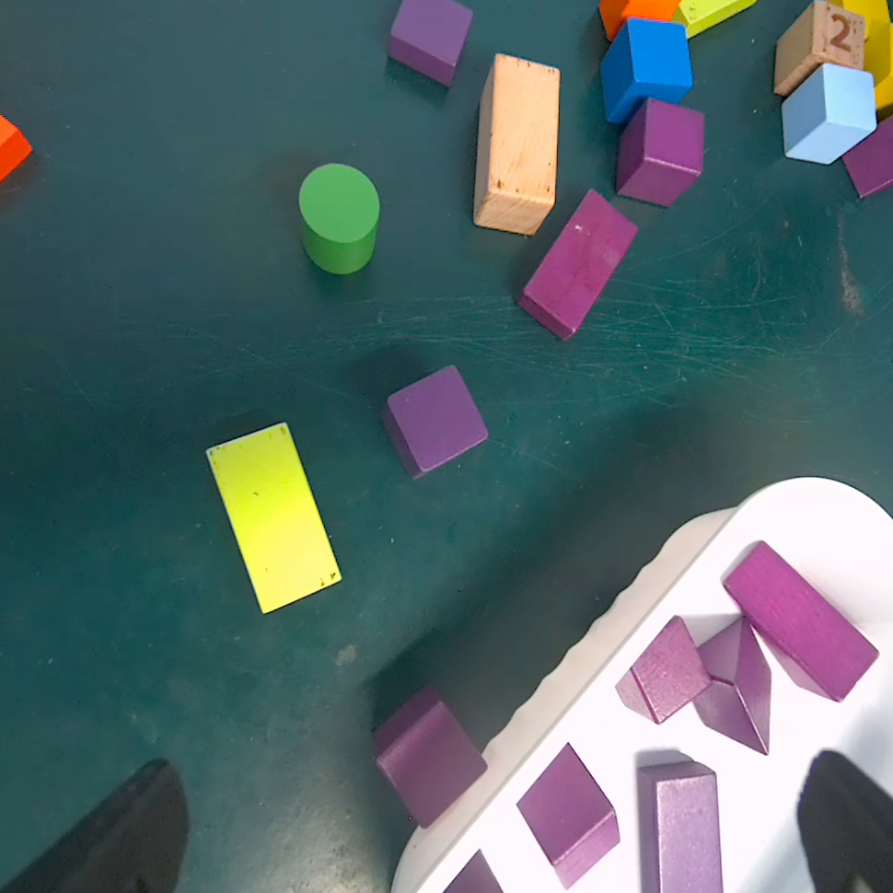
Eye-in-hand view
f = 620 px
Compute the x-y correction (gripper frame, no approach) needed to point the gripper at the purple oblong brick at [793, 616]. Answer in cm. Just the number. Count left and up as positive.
(-13.2, -10.6)

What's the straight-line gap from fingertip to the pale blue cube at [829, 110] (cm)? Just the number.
32.0

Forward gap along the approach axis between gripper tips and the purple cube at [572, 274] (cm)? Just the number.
20.3

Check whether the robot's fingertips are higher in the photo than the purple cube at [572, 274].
no

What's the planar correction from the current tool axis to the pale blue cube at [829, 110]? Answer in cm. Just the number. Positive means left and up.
(-16.3, +7.8)

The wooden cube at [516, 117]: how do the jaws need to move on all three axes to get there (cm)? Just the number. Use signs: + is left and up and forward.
(-1.1, +7.6, +21.7)

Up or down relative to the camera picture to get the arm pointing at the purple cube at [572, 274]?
up

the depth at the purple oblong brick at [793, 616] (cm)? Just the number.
27.0

